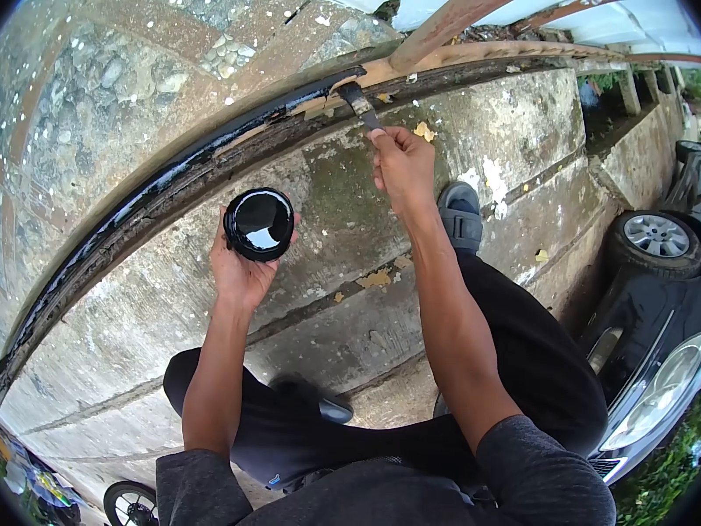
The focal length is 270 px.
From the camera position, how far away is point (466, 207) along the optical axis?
1.680 ft

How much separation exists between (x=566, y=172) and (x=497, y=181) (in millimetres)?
350

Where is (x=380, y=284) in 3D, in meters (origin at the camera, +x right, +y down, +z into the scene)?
(0.064, 0.046, 0.573)

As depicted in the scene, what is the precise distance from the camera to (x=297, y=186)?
44.1 cm

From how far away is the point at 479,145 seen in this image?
1.630 ft

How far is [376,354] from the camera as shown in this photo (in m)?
0.66

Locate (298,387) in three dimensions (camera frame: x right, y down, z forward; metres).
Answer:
(-0.124, 0.303, 0.598)

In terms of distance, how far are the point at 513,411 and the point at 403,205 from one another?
261 millimetres

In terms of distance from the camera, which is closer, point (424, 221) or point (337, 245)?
point (424, 221)

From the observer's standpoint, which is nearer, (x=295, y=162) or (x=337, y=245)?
(x=295, y=162)

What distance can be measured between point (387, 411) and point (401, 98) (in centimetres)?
89.4

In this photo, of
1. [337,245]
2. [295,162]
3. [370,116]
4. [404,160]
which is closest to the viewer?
[404,160]

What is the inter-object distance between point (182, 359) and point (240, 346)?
0.504 feet

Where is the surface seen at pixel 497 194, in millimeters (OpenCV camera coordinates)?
(355, -162, 568)

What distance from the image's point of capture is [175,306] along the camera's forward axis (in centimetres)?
46.1

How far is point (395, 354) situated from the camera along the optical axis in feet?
2.23

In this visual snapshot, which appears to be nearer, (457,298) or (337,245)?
(457,298)

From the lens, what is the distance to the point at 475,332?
0.887 feet

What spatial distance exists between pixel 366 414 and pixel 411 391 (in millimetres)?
165

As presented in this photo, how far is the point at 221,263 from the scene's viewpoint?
0.964 ft

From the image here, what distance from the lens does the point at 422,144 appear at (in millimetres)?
287

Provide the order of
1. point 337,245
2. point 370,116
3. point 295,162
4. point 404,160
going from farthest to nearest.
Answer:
point 337,245 > point 295,162 > point 370,116 > point 404,160

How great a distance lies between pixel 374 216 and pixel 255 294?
0.27 metres
